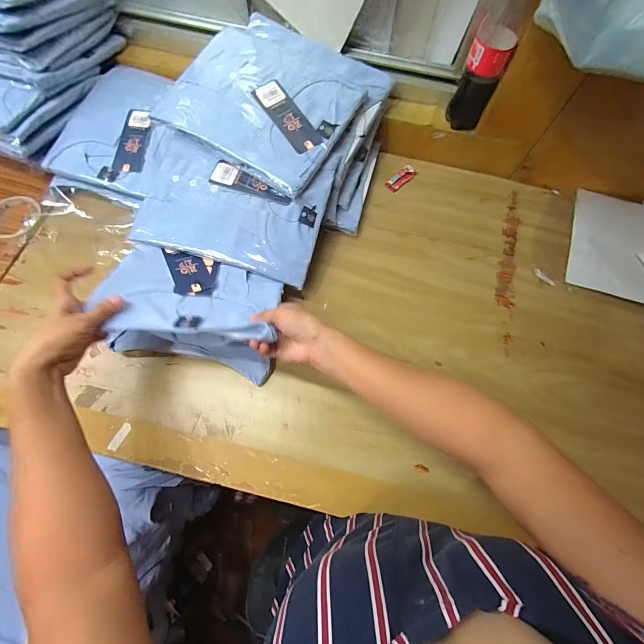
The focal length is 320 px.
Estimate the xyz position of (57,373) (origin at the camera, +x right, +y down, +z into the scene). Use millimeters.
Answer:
(-257, 50, 308)

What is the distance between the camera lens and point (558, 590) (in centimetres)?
18.3

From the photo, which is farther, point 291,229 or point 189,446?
point 291,229

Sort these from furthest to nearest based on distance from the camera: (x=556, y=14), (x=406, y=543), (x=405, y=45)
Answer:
(x=405, y=45), (x=556, y=14), (x=406, y=543)

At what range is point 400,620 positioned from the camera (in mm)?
189

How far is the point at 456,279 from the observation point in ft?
1.675

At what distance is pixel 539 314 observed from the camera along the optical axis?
1.615ft

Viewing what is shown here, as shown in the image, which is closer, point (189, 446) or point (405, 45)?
point (189, 446)

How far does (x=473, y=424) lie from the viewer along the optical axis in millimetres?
280

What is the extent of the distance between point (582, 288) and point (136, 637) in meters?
0.677

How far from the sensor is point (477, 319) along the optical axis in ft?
1.616

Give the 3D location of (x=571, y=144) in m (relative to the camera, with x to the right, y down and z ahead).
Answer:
(0.424, -0.303, 0.539)

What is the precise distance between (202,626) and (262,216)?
128.3cm

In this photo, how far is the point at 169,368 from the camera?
44.2 centimetres

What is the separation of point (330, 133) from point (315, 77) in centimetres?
9.8

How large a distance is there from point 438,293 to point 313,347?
26.3 cm

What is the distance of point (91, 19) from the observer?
517mm

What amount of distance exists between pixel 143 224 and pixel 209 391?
0.251m

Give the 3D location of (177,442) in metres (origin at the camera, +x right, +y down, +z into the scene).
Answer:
(-0.183, 0.153, 0.403)

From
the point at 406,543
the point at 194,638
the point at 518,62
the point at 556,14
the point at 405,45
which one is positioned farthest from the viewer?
the point at 194,638

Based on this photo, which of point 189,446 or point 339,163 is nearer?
point 189,446

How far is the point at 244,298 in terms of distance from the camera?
16.32 inches

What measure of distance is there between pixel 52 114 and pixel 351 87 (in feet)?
1.548
